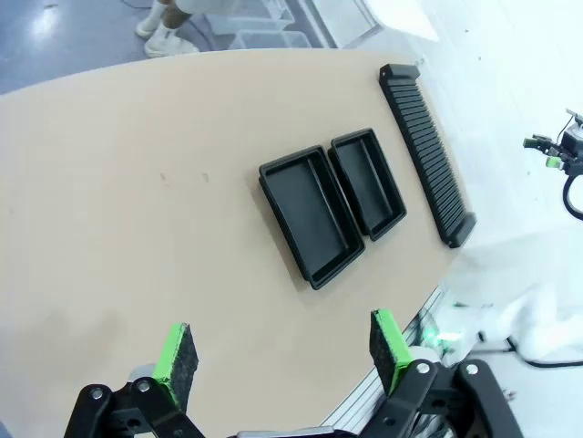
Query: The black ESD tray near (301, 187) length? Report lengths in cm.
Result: 18.9 centimetres
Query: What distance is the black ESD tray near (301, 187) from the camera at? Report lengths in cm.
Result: 51.2 centimetres
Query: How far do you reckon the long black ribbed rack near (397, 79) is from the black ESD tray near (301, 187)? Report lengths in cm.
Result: 46.9 centimetres
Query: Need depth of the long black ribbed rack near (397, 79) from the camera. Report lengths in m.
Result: 0.755 metres
